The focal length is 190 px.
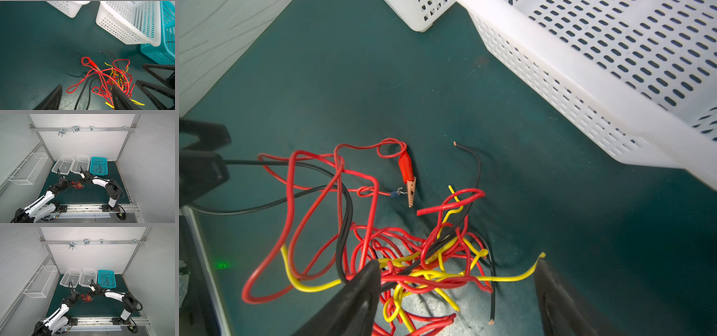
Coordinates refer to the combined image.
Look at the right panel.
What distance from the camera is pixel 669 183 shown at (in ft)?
0.52

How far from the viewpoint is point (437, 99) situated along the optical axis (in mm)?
233

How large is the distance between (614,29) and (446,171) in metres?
0.22

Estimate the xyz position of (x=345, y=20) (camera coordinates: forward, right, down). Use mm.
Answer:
(314, -184, -222)

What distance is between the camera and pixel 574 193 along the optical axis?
0.17 meters

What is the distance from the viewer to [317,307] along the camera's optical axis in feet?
0.67

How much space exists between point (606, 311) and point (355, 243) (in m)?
0.24

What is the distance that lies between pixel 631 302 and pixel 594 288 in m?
0.03

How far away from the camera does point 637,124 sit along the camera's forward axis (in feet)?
0.27

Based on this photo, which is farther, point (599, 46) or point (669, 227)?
point (599, 46)

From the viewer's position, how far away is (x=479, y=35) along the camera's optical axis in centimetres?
24.2

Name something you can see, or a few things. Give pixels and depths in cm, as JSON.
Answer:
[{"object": "alligator clip", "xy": [405, 169], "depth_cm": 21.1}]

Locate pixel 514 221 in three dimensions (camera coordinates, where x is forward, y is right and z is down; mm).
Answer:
(178, 56, 52)

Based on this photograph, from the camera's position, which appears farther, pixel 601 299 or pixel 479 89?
pixel 479 89

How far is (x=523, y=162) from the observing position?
0.19 m

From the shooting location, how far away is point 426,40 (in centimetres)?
26.1

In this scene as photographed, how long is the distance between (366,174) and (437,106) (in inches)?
4.39

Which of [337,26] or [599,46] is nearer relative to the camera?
[599,46]
